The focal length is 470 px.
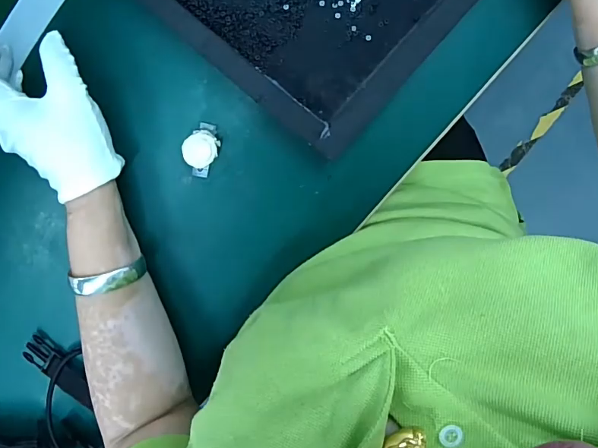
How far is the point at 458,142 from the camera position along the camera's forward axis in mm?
497

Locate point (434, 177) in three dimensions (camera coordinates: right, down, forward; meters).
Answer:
(0.134, -0.046, 0.450)

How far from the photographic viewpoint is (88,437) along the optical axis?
1.359 ft

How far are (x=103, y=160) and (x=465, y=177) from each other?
34.3 centimetres

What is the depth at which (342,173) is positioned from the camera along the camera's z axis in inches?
13.82

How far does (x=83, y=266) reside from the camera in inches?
12.25

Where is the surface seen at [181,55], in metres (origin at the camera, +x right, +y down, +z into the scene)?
(-0.086, -0.115, 0.304)

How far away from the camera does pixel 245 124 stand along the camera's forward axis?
0.33 meters

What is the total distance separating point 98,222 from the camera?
11.93 inches

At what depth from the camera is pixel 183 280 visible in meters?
0.37

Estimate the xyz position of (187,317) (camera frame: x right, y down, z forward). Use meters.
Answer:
(-0.096, 0.078, 0.383)

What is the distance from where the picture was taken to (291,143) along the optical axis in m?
0.34

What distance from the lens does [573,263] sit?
21.4 cm

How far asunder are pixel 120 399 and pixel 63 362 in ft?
0.36
